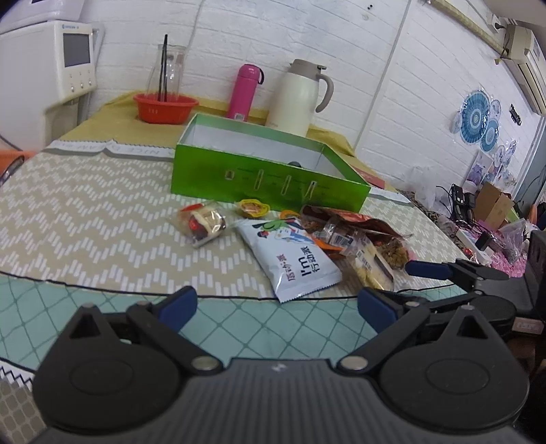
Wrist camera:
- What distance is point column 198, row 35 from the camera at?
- Around 56 centimetres.
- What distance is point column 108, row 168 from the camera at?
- Around 31 centimetres.
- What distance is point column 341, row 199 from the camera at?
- Around 36 centimetres.
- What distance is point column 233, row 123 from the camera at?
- Around 46 centimetres.
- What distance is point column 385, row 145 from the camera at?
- Around 95 centimetres.
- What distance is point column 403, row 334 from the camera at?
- Around 7 centimetres.
